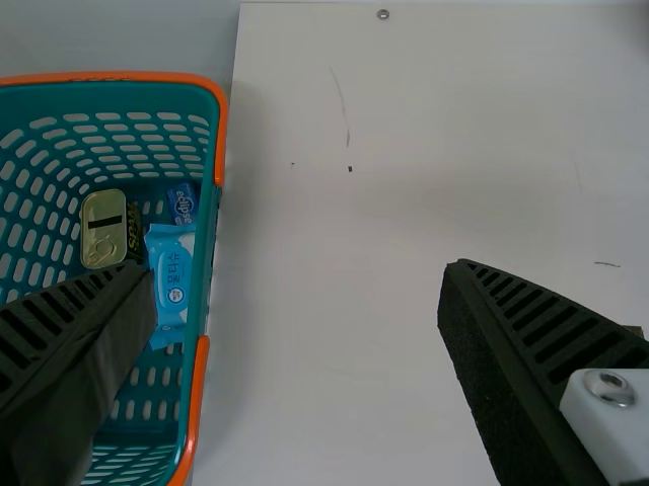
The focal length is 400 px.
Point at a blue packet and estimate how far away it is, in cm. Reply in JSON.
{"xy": [169, 243], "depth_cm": 46.3}
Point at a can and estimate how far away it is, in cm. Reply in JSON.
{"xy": [112, 223], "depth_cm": 47.6}
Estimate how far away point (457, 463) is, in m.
0.312
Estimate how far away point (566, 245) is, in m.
0.371
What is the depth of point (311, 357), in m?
0.339
